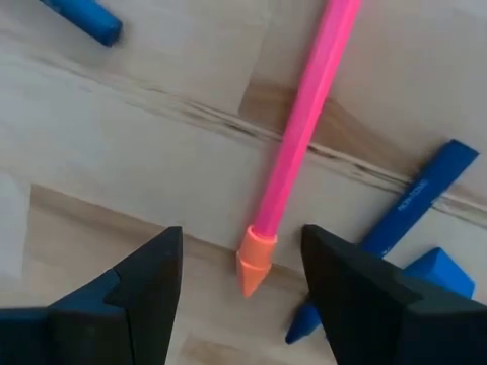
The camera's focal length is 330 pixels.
In pixel coordinates, is x of the long pink pencil at pixel (297, 147) minus x of the blue eraser at pixel (437, 269) positive or negative?
Negative
To swap the places of the long pink pencil at pixel (297, 147) and the blue eraser at pixel (437, 269), which way in the image must the blue eraser at pixel (437, 269) move, right or left?
Left
